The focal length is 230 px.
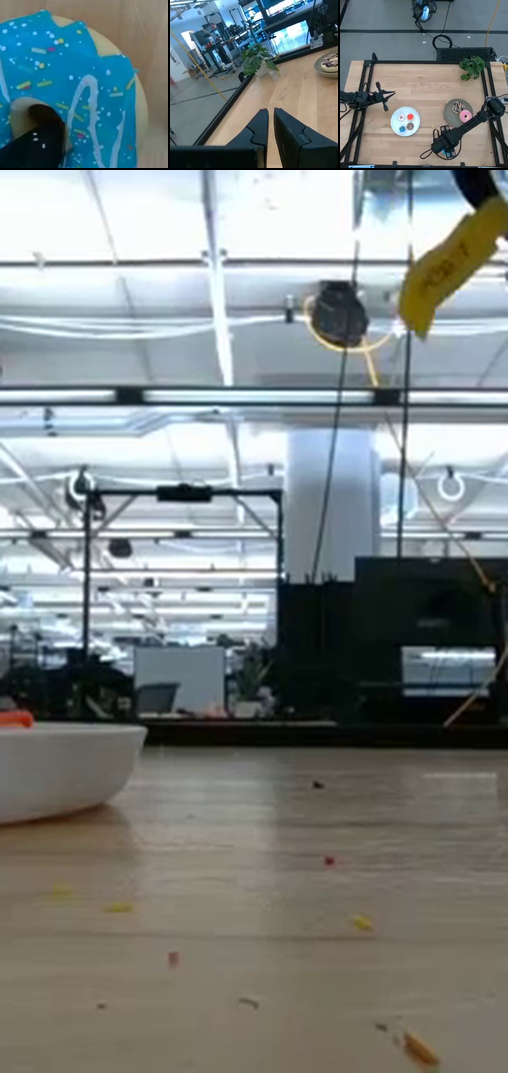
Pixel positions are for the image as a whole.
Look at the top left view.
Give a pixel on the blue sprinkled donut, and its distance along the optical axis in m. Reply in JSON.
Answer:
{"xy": [38, 95], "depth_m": 0.078}

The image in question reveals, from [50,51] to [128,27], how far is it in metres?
0.031

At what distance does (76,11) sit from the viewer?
8.6 cm

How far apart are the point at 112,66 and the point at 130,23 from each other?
2.2 cm

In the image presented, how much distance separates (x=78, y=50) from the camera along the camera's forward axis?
74 mm

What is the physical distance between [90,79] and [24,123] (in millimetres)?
34

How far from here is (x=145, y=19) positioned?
84mm

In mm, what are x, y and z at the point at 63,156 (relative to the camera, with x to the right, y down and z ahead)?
(-8, 28, 90)

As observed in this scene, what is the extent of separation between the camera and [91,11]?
0.280 feet

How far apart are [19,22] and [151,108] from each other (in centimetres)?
6.3

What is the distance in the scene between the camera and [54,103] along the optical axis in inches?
3.08

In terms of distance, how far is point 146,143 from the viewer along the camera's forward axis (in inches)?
4.19

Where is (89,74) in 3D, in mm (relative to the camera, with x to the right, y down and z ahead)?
(2, -3, 74)

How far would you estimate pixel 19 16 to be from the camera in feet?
0.296

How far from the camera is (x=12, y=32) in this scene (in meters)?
0.075
